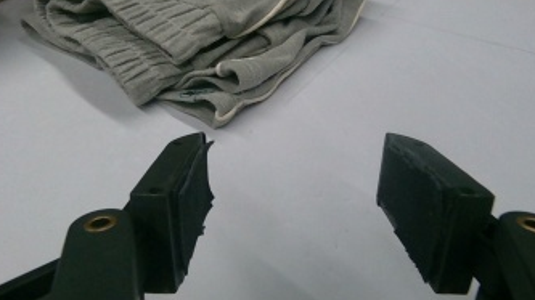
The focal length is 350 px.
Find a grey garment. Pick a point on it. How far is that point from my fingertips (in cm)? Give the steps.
Where the fingertips would meet: at (293, 169), depth: about 11.2 cm
Grey garment: at (201, 29), depth: about 20.8 cm
Ahead = object depth - fingertip depth = 20.8 - 11.2 = 9.6 cm
Right of the fingertips: about -4.7 cm
Down from the fingertips: about -7.8 cm
Straight-line distance = sqrt(ahead^2 + right^2 + down^2) = sqrt(9.6^2 + (-4.7)^2 + (-7.8)^2) = 13.2 cm
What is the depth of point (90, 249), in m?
0.061
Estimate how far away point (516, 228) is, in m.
0.066
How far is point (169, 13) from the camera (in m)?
0.218
